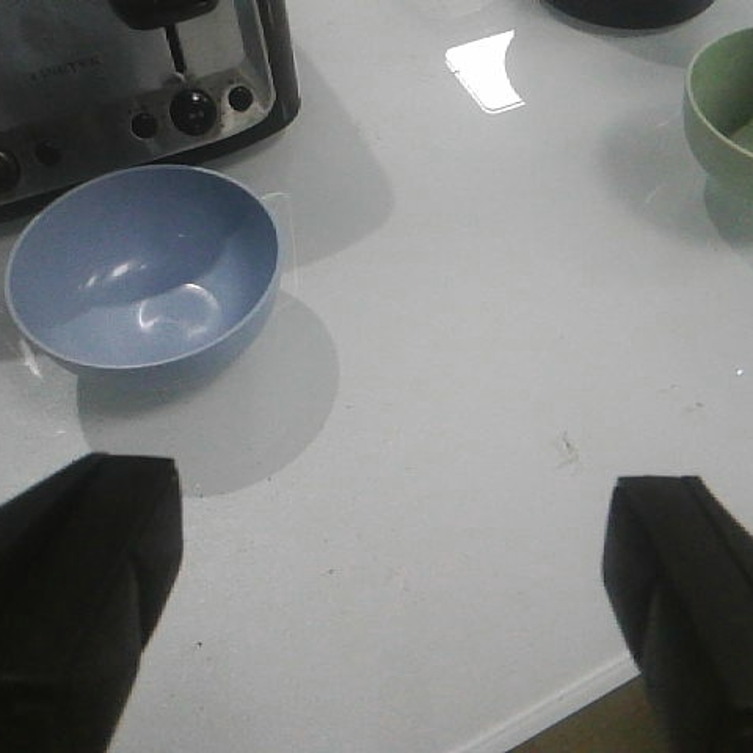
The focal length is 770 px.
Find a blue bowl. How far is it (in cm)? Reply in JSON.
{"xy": [148, 267], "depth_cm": 43.8}
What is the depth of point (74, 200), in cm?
40.6
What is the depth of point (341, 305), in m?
0.438
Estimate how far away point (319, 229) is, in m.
0.471
